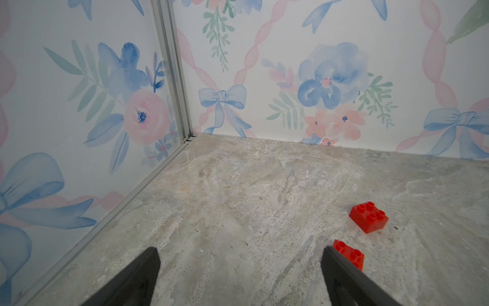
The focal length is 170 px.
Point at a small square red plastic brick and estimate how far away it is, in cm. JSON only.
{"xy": [369, 218], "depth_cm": 23.3}
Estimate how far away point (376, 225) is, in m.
0.23
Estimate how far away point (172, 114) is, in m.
0.50
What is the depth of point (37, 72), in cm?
21.9
